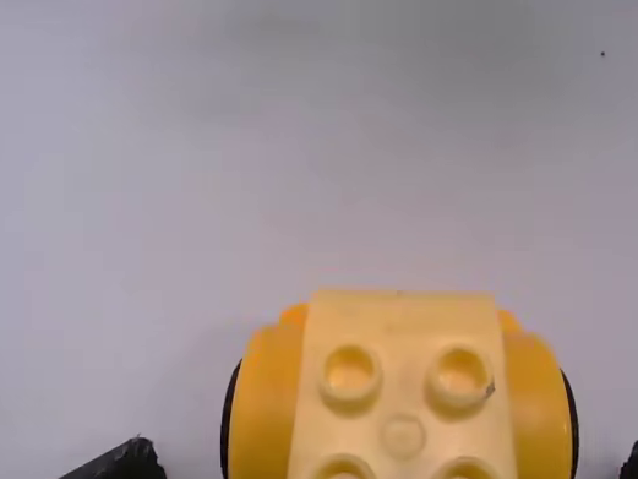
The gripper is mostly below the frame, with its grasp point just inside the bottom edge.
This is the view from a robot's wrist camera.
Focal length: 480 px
What vertical correction in the tool frame aligns the tool tip with the car near 403,424?
A) up 3 cm
B) down 3 cm
Answer: A)
